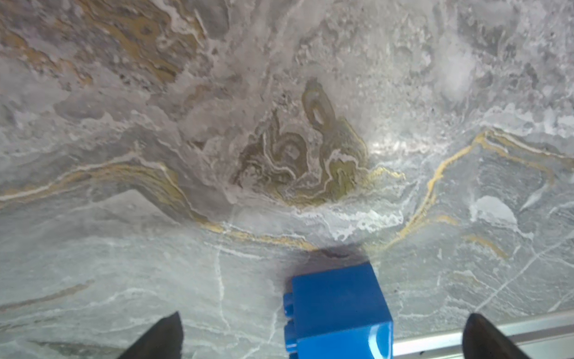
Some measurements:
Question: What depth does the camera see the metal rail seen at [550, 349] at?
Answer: 18.7 centimeters

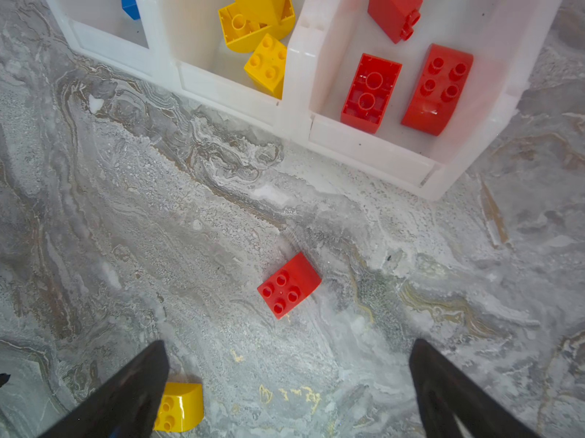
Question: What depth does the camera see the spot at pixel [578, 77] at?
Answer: 19.4 centimeters

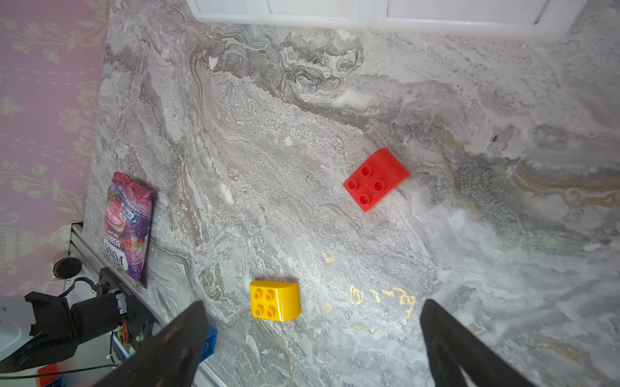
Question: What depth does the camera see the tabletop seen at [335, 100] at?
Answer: 22.3 centimeters

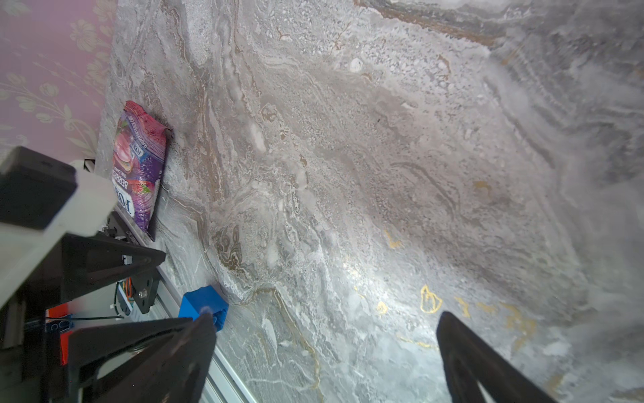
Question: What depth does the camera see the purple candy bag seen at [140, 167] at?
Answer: 30.9 centimeters

